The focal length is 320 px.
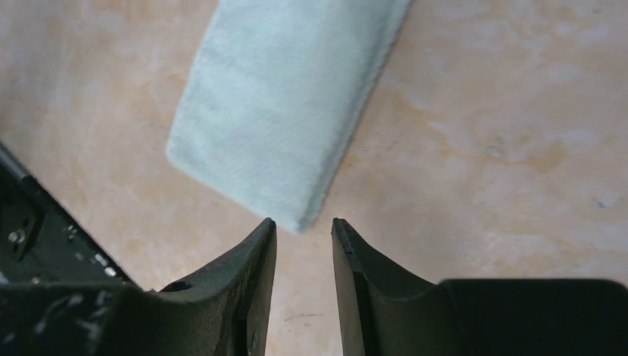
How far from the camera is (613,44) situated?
16.1cm

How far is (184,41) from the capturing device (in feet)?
0.813

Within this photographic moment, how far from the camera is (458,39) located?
184mm

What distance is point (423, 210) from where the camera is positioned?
7.87 inches

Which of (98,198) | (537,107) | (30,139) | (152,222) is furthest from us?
(30,139)

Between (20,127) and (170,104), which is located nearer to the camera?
(170,104)

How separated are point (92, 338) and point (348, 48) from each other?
8.08 inches

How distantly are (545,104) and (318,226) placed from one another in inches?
6.02

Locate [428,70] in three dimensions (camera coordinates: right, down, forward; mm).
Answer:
(68, -66, 191)

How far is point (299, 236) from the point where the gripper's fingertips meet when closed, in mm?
85

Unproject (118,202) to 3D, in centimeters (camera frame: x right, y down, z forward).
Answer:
(-17.9, 2.1, 29.0)

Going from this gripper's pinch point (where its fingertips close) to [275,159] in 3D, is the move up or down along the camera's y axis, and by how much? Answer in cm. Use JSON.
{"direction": "up", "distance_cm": 3.5}

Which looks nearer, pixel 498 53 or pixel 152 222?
pixel 498 53

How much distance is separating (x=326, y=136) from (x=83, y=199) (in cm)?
25.5

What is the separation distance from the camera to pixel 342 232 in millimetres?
121

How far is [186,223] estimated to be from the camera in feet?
0.871

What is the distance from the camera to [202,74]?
0.240 meters

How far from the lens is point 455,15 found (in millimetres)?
184

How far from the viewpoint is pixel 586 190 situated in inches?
6.71

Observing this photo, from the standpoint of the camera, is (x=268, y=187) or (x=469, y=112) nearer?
(x=469, y=112)

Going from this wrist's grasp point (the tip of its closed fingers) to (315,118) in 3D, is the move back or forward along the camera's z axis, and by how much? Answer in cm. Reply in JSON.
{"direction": "forward", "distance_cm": 6.3}

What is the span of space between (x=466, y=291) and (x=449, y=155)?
0.568ft

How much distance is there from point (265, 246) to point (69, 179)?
11.91 inches

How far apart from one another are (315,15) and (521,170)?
159 millimetres

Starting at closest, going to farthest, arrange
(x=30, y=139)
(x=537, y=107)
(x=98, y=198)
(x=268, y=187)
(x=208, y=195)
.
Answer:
(x=537, y=107)
(x=268, y=187)
(x=208, y=195)
(x=98, y=198)
(x=30, y=139)

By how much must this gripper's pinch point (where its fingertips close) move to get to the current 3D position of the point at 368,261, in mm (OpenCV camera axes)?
(20, 3, -57)

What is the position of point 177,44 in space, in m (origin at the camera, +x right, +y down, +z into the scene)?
(-0.108, -0.107, 0.250)
